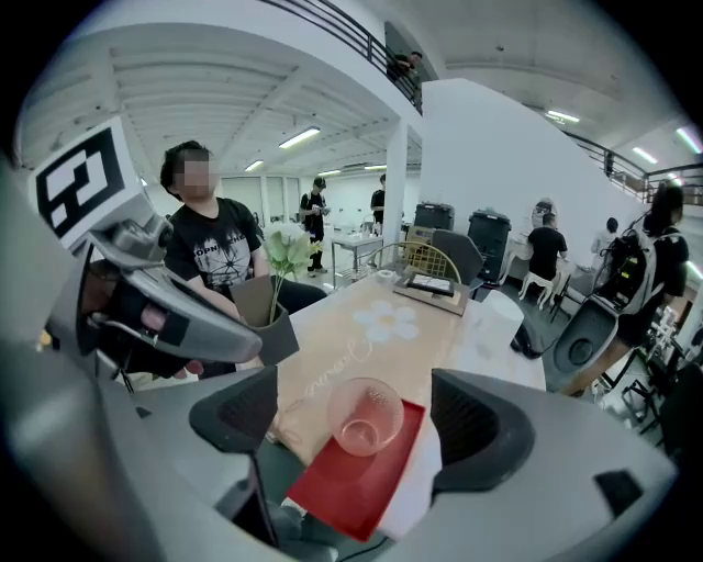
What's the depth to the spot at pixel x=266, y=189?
Looks like 442.2 cm.
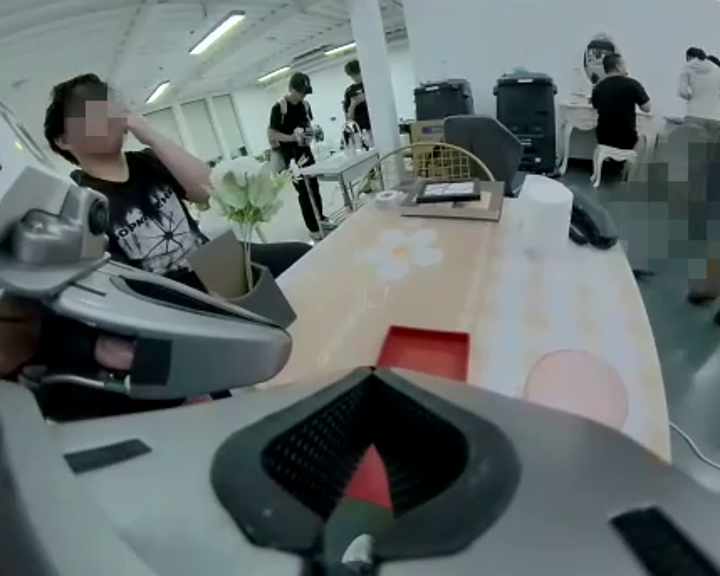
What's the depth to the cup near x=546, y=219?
Looks like 34.0 cm.
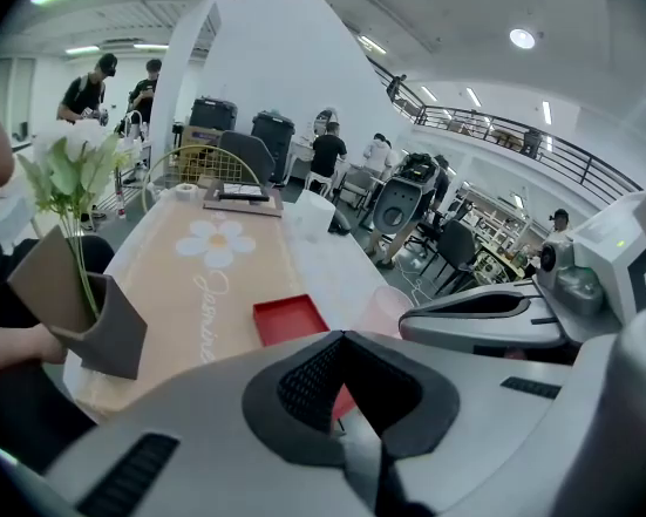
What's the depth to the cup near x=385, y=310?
Looks like 25.3 cm.
